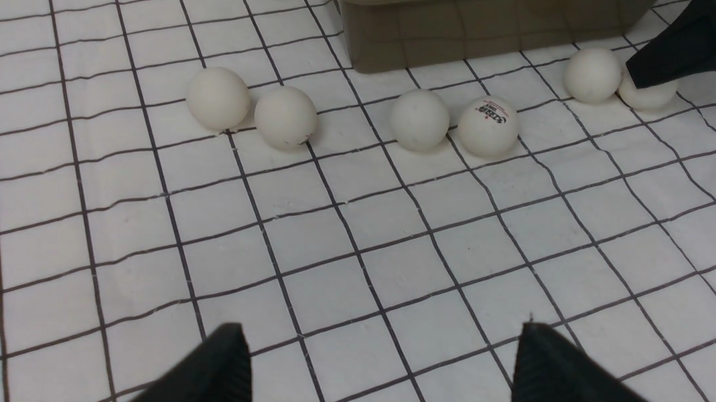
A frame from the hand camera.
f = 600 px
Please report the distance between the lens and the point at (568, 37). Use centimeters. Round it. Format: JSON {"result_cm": 49}
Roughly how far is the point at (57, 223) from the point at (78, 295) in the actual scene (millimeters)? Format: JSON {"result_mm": 53}
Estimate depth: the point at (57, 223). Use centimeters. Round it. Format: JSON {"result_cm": 36}
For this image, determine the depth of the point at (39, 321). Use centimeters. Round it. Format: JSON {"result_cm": 32}
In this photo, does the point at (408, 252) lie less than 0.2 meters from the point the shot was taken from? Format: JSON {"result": false}
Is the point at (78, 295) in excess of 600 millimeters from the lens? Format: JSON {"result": false}
